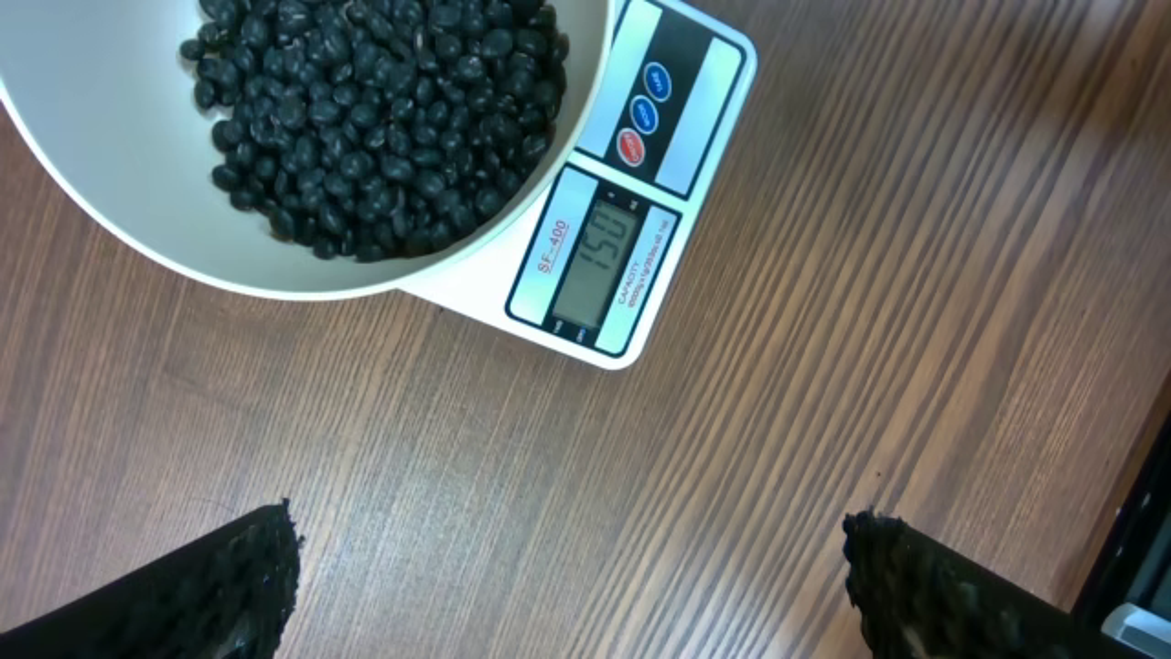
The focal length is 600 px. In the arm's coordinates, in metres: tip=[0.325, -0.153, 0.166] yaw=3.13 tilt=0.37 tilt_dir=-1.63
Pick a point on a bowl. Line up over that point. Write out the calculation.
Bowl: at (96, 74)
Going straight down, the gripper lands at: (577, 369)
Offset right in the picture ≈ -0.150 m
Offset up in the picture ≈ 0.104 m
Picture right, in the arm's axes = (cos(yaw), sin(yaw)) = (cos(3.13), sin(3.13)) = (-1.000, 0.012)
Picture up, in the arm's axes = (-sin(yaw), cos(yaw)) = (-0.012, -1.000)
Move = offset right × picture right + offset up × picture up = -0.150 × (-1.000, 0.012) + 0.104 × (-0.012, -1.000) = (0.149, -0.106) m
Goal = tip + move = (0.325, -0.153) + (0.149, -0.106) = (0.474, -0.259) m
Distance to move = √(0.149² + (-0.106)²) = 0.183 m
Lined up to begin with (within 0.02 m)? 0.183 ≥ 0.02, so no
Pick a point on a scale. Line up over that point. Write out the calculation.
Scale: at (568, 282)
Going straight down, the gripper lands at: (577, 369)
Offset right in the picture ≈ -0.004 m
Offset up in the picture ≈ 0.040 m
Picture right, in the arm's axes = (cos(yaw), sin(yaw)) = (cos(3.13), sin(3.13)) = (-1.000, 0.012)
Picture up, in the arm's axes = (-sin(yaw), cos(yaw)) = (-0.012, -1.000)
Move = offset right × picture right + offset up × picture up = -0.004 × (-1.000, 0.012) + 0.040 × (-0.012, -1.000) = (0.004, -0.040) m
Goal = tip + move = (0.325, -0.153) + (0.004, -0.040) = (0.329, -0.193) m
Distance to move = √(0.004² + (-0.040)²) = 0.040 m
Lined up to begin with (within 0.02 m)? 0.040 ≥ 0.02, so no
